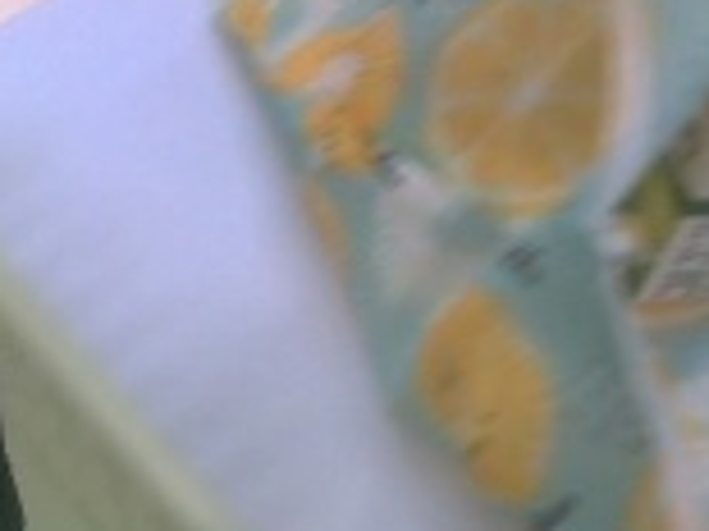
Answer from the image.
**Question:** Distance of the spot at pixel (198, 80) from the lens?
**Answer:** 30.0 centimetres

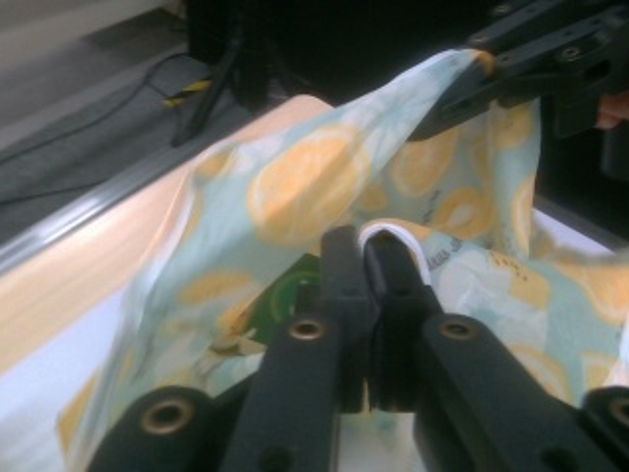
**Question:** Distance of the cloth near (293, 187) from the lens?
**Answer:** 15.1 centimetres

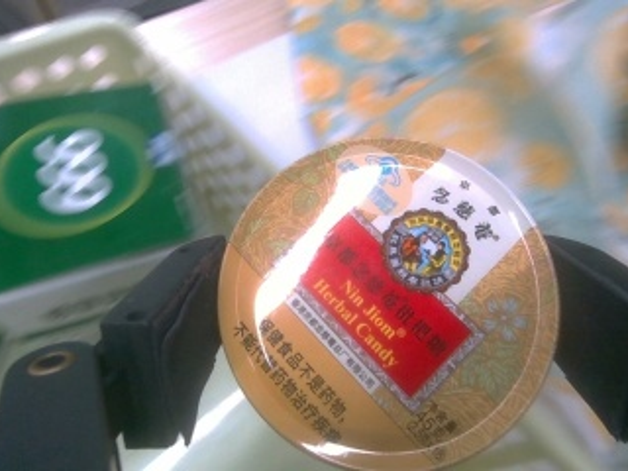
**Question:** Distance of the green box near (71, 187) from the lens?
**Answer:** 16.1 centimetres

